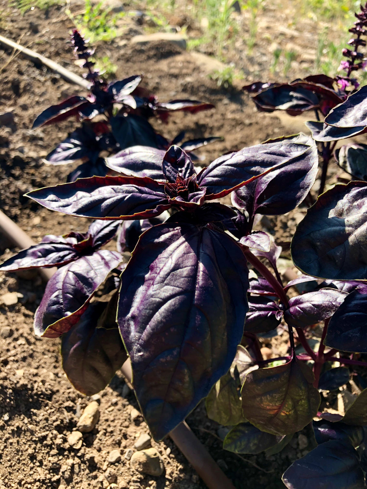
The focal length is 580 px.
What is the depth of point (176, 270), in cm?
31.4
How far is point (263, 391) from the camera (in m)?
0.365
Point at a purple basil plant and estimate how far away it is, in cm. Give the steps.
Location: (110, 119)
Edges: (32, 126), (213, 106)
Size in the image = sqrt((213 - 32)^2 + (126 - 106)^2) = 182 px
Real size ≈ 15.1 cm
Depth = focal length * real size / size in the image = 580 * 15.1 / 182 = 48.1 cm
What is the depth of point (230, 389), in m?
0.397
